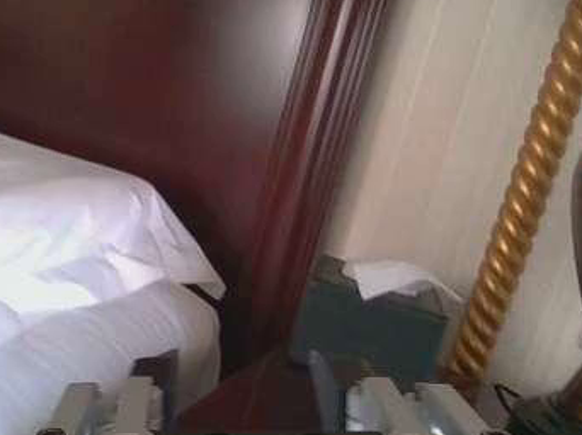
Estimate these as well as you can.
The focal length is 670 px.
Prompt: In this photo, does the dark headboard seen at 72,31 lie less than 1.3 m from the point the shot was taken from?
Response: yes

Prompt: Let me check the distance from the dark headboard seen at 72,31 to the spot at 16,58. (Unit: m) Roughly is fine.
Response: approx 0.11 m

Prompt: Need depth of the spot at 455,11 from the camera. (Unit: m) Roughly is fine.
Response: About 0.85 m from the camera.

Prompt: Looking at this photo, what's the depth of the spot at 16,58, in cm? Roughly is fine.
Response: Roughly 96 cm from the viewpoint.

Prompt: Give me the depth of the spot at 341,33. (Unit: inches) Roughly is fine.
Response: 31 in.

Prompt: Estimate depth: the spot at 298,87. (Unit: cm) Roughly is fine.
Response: About 82 cm from the camera.

